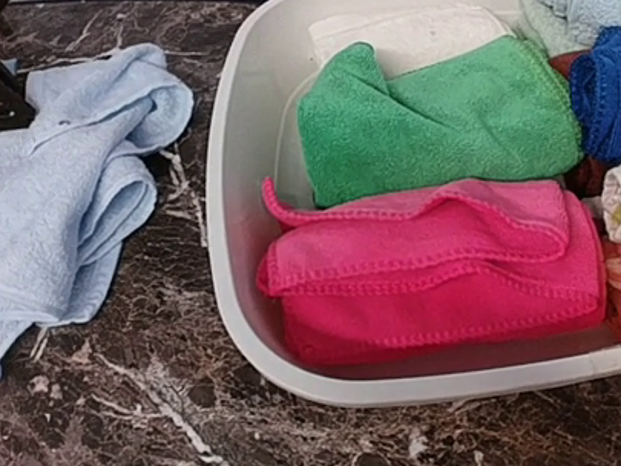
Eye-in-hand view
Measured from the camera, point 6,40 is 53.4 centimeters away.
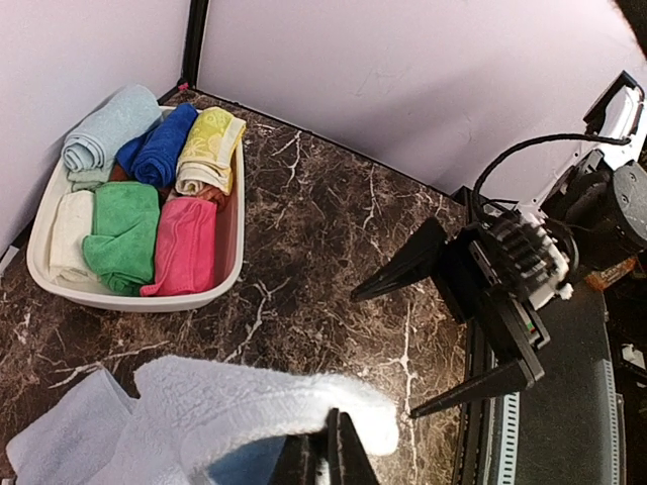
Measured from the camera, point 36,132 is 36.8 centimeters away.
